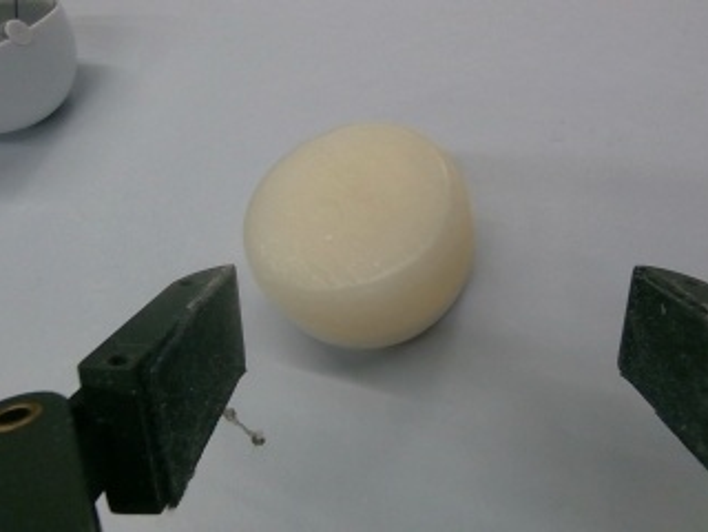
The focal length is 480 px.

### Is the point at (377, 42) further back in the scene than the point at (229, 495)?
Yep.

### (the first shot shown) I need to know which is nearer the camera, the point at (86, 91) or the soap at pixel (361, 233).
The soap at pixel (361, 233).

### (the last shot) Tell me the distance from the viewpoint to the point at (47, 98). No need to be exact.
24 centimeters.

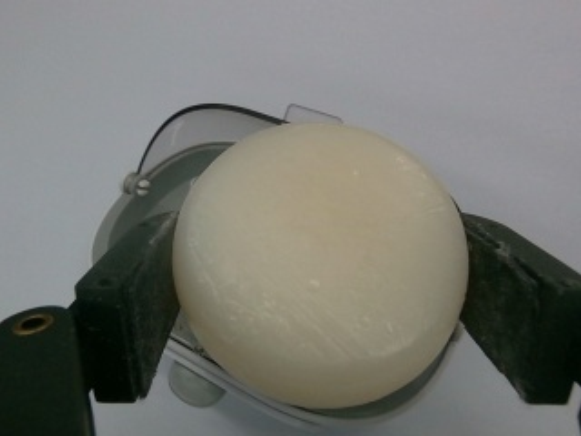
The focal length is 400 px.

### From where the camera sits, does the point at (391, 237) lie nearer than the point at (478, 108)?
Yep.

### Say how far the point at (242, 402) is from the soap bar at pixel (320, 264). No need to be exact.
11 centimeters.

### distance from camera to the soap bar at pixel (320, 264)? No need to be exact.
8 centimeters.

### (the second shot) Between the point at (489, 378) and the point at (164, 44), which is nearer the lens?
The point at (489, 378).

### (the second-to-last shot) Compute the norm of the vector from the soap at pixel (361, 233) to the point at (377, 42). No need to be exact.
13 centimeters.

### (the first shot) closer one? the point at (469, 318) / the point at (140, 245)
The point at (469, 318).

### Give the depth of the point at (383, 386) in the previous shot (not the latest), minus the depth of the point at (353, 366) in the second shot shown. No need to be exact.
7 centimeters.

